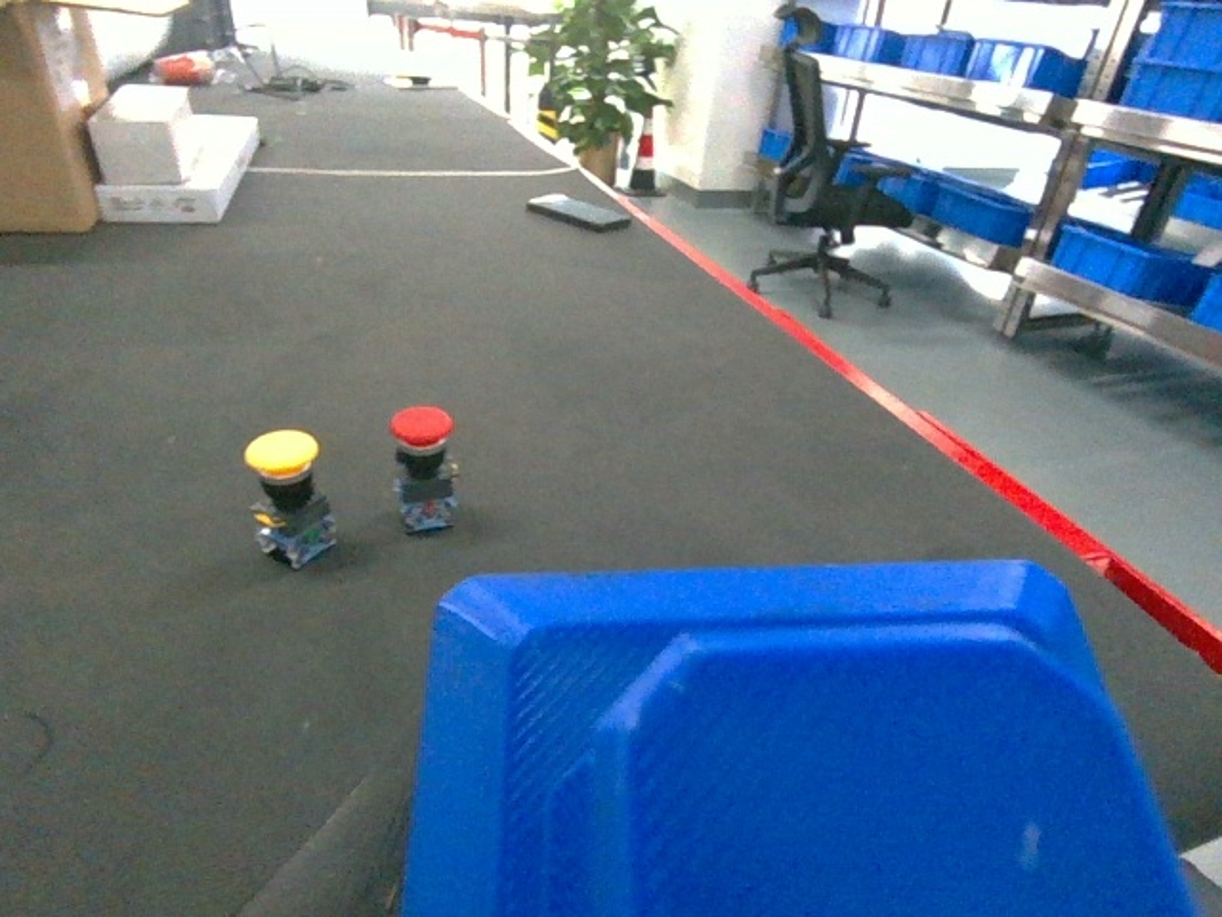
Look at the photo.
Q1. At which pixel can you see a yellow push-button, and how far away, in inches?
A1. x=287, y=495, 17.8 inches

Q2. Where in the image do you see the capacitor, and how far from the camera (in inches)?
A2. There isn't a capacitor in this view.

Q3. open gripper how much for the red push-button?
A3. 1.4 inches

